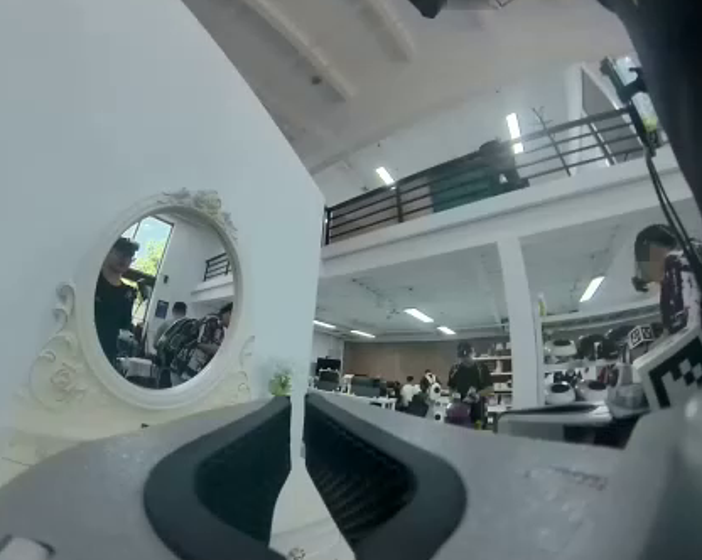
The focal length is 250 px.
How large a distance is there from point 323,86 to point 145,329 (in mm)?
4645

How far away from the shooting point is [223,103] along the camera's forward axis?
88.5 cm

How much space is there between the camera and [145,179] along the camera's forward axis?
588 millimetres

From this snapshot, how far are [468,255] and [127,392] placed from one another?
3237mm

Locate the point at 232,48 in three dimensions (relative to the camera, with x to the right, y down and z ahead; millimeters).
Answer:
(-1675, -3668, 2853)

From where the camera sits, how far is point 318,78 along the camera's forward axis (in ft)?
11.717

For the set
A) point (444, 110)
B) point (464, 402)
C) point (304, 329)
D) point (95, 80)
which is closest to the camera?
point (95, 80)

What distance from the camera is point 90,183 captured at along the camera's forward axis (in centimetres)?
44.6

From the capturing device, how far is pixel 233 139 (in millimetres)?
915

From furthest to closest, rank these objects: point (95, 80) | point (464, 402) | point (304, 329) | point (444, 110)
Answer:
point (444, 110), point (464, 402), point (304, 329), point (95, 80)

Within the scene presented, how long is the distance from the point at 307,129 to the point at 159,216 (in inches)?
180.65

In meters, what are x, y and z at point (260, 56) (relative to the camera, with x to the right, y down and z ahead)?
(-1.267, -3.583, 3.092)

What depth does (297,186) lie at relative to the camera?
1.256 m

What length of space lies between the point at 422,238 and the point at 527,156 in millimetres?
1866

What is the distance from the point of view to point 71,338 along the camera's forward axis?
385 mm

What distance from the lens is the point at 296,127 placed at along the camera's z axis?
14.164 ft

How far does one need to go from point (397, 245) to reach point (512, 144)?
83.53 inches

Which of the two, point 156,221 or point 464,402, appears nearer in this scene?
point 156,221

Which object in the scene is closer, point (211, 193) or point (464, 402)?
point (211, 193)

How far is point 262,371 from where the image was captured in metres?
0.887

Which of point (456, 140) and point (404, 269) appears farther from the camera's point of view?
point (456, 140)

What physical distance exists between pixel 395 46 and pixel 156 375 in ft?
16.061

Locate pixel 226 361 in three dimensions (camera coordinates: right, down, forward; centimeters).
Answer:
(-39.9, 27.5, 75.4)
